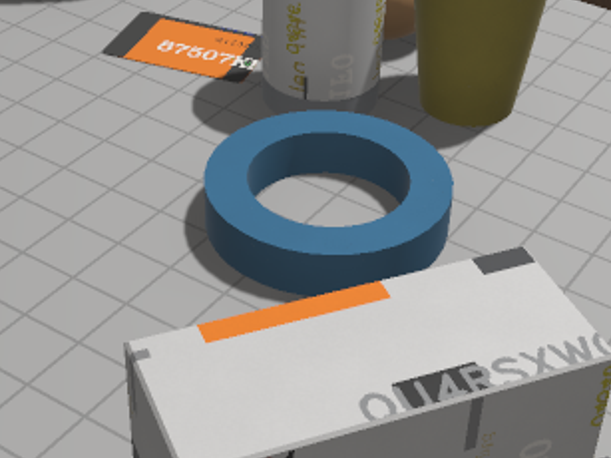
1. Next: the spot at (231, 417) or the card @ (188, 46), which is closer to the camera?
spot at (231, 417)
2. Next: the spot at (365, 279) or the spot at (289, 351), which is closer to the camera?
spot at (289, 351)
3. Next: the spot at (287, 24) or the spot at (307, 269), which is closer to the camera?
spot at (307, 269)
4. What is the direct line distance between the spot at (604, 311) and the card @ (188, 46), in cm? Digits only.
29.8
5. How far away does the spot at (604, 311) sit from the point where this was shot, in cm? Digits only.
55.3
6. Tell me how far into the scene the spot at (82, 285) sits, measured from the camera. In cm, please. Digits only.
55.7
